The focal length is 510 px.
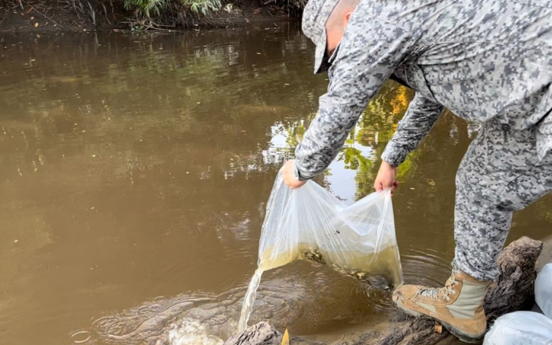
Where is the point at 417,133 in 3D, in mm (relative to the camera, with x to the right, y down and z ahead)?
(524, -146, 1888)

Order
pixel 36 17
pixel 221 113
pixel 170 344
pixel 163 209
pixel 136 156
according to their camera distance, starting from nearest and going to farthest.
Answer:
1. pixel 170 344
2. pixel 163 209
3. pixel 136 156
4. pixel 221 113
5. pixel 36 17

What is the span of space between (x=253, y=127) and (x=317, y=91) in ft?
4.47

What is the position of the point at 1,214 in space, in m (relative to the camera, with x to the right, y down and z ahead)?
(-1.59, 0.24, 2.96)

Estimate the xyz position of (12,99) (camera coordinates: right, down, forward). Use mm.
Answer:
(-2591, -714, 5012)

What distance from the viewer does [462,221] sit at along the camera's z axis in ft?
5.80

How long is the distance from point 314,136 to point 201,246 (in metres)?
1.36

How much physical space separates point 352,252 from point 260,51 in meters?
6.20

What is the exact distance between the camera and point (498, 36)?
1.26 m

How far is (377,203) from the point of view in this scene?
1.99 meters

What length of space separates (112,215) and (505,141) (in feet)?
7.10

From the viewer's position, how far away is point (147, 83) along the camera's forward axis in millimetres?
5699

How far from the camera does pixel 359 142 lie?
12.7ft

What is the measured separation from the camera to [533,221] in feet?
9.31

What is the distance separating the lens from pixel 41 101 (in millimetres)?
4941

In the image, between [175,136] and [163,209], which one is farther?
[175,136]

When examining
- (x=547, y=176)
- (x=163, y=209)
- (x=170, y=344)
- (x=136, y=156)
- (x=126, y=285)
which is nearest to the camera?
(x=547, y=176)

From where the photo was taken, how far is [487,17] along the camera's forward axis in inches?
49.3

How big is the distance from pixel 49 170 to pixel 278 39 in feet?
20.9

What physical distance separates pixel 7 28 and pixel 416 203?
9194 millimetres

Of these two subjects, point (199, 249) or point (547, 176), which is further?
point (199, 249)

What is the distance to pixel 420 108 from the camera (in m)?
1.82

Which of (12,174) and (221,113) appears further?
(221,113)
